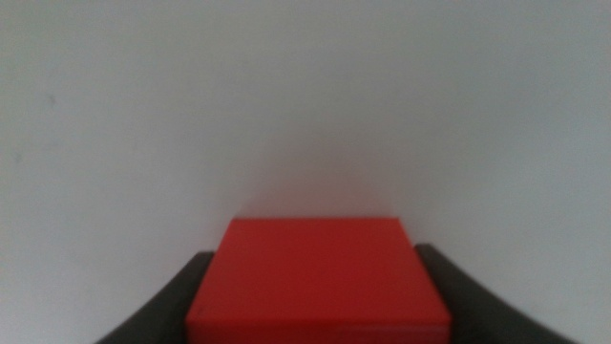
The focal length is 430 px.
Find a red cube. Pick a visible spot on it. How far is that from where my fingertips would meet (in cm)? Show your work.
Where the fingertips would meet: pixel (323, 278), depth ≈ 11.9 cm
Red cube: pixel (319, 281), depth ≈ 9.2 cm
Ahead = object depth − fingertip depth = 9.2 − 11.9 = -2.7 cm
Right of the fingertips ≈ -0.2 cm
Down from the fingertips ≈ -0.6 cm
Distance = √(ahead² + right² + down²) = √((-2.7)² + (-0.2)² + (-0.6)²) = 2.8 cm
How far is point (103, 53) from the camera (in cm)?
11.7
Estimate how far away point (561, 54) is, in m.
0.12
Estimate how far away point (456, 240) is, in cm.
13.5
